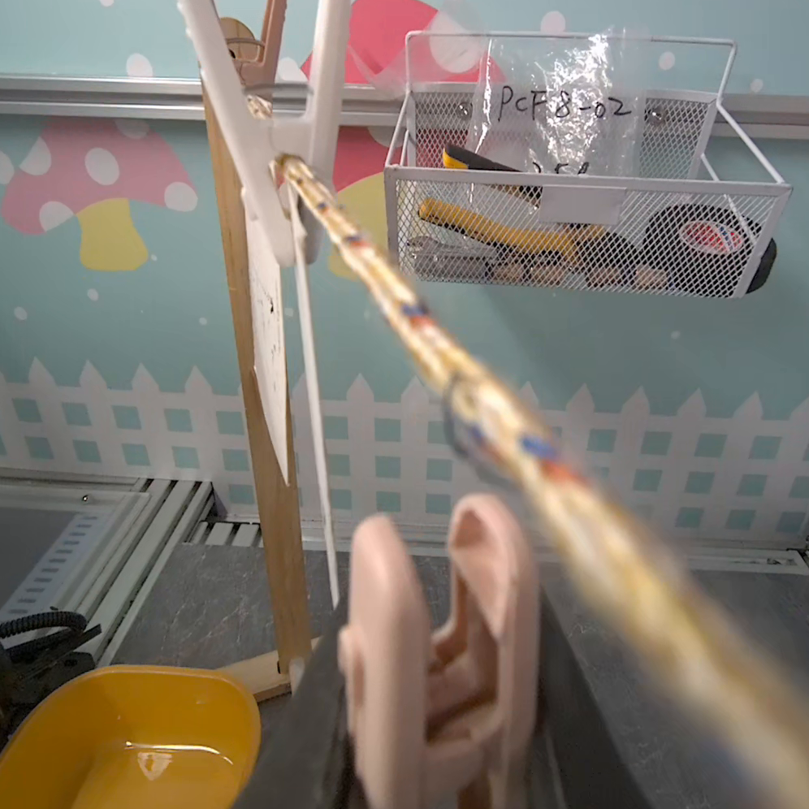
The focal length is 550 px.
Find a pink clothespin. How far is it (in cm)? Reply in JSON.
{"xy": [444, 690], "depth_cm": 6.8}
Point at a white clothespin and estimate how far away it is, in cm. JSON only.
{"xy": [304, 135], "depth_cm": 11.5}
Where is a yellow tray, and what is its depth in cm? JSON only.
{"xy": [136, 748], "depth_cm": 40.6}
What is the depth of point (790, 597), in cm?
54.0
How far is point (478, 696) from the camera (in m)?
0.068
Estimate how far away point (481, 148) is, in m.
0.413
